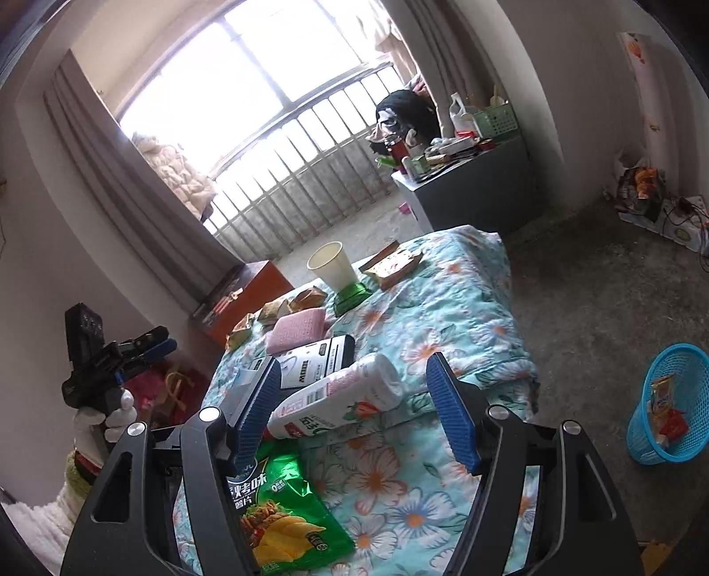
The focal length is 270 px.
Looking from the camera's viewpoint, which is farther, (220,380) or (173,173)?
(173,173)

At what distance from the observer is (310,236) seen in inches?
100.52

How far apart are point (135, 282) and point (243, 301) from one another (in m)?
0.719

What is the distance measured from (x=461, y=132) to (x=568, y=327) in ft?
3.003

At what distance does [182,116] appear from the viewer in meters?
1.804

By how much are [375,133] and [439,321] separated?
160.0cm

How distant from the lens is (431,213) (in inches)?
39.57

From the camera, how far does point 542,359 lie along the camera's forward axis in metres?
0.648

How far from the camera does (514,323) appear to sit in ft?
1.034

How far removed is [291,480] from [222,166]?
2487 mm

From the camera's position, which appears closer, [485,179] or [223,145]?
[485,179]

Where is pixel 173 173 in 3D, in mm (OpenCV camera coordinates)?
(-1346, -898, 1600)

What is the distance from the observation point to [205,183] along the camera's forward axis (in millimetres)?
1863

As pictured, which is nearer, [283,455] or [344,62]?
[283,455]

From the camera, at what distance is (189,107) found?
1772 millimetres

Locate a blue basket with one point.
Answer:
(674,403)

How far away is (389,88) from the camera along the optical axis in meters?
1.764

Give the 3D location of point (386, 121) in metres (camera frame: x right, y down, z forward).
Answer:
(0.196, -0.960, 1.322)
